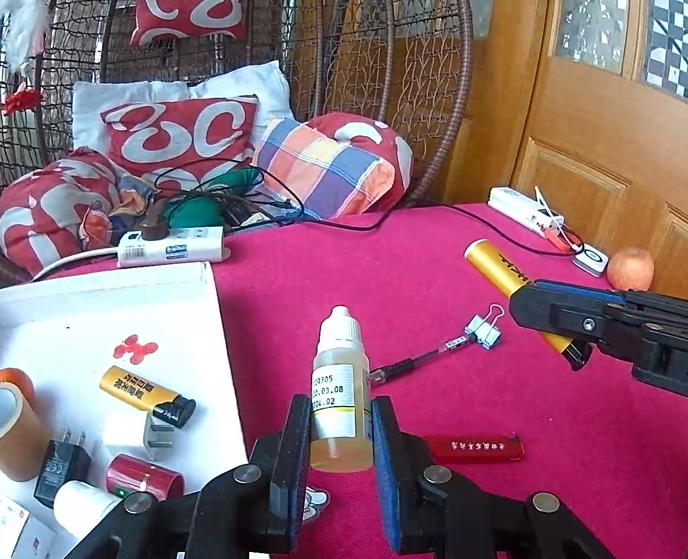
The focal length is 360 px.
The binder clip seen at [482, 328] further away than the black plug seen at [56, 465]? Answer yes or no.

Yes.

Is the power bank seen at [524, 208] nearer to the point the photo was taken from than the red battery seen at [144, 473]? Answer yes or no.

No.

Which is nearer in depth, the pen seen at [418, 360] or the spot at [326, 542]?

The spot at [326, 542].

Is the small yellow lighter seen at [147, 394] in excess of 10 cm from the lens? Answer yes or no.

Yes.

